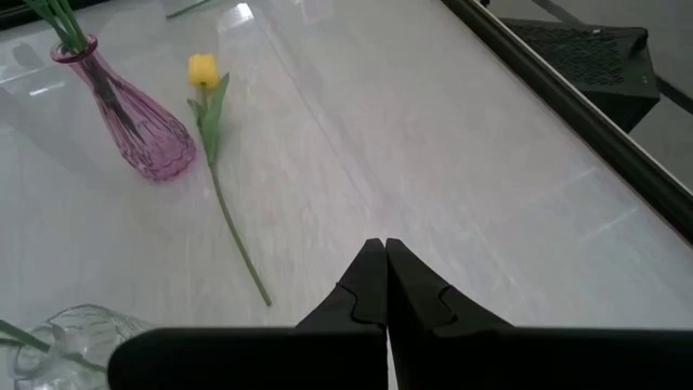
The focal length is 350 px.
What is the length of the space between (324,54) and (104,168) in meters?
0.308

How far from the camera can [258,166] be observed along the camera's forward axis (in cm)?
39.0

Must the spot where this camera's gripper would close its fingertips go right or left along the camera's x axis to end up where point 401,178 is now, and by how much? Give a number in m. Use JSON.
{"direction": "right", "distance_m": 0.042}

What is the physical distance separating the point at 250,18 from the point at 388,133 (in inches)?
12.38

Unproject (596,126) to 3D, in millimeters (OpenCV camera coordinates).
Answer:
(265, -76, 376)

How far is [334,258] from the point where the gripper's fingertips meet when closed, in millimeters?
224

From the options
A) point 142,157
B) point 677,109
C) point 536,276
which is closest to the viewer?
point 536,276

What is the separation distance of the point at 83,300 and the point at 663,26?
2.333 metres

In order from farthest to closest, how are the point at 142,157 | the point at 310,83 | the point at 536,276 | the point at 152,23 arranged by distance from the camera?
1. the point at 152,23
2. the point at 310,83
3. the point at 142,157
4. the point at 536,276

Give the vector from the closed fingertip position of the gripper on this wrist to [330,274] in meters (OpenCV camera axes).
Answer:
(-0.029, 0.053, 0.211)

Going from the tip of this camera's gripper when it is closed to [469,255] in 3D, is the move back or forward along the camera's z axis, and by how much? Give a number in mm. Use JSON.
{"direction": "forward", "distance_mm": 213}

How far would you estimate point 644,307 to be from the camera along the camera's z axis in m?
0.289

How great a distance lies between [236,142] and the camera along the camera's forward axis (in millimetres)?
410

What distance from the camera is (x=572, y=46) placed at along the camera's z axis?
33.84 inches

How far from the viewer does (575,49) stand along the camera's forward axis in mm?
854

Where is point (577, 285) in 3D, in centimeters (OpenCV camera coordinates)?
(19.7, 7.7, 30.2)

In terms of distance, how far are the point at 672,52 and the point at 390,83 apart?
1.819 meters

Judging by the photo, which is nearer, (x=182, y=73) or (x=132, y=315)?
(x=132, y=315)

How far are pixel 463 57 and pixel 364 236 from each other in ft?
0.949

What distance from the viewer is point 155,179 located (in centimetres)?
38.3

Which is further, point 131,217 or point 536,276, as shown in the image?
point 131,217

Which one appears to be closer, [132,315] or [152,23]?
[132,315]

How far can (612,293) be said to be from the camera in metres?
0.296

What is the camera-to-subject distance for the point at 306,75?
1.521 feet

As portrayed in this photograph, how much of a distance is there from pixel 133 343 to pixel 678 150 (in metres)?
1.760

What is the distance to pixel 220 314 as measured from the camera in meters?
0.307

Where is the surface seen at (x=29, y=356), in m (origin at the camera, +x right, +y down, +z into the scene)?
(-0.187, 0.093, 0.202)
